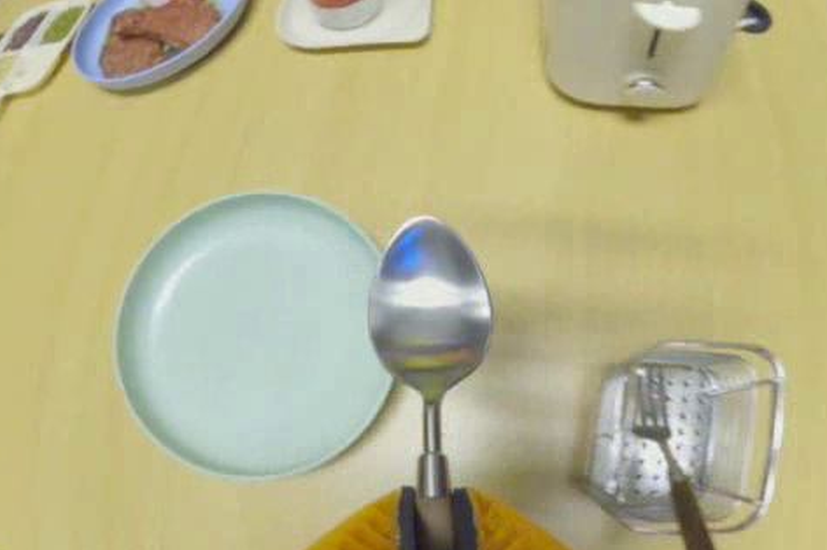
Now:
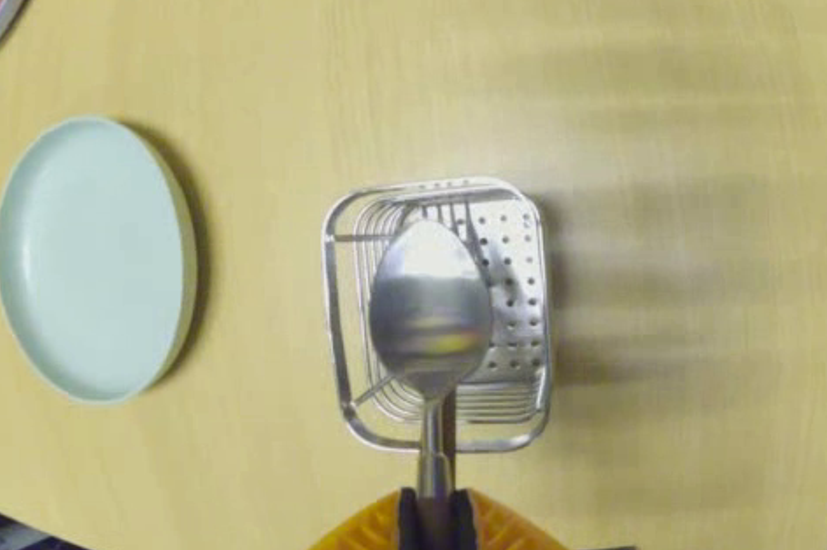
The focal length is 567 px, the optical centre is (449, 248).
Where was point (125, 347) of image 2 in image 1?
[258, 426]
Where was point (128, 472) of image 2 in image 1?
[193, 547]
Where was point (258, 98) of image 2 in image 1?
[481, 237]
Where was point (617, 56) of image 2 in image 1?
[769, 274]
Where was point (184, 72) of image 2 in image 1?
[407, 189]
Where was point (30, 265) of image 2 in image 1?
[155, 313]
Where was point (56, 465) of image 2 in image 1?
[87, 517]
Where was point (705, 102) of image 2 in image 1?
[818, 317]
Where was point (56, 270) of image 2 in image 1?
[190, 329]
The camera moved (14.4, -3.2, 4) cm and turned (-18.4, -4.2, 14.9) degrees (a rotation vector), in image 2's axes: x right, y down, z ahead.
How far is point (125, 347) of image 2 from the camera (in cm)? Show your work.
In image 1: (258, 426)
Lens distortion: too large to triangulate
Depth ≈ 33.2 cm
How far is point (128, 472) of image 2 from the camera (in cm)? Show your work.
In image 1: (193, 547)
Lens distortion: too large to triangulate
Depth ≈ 34.4 cm
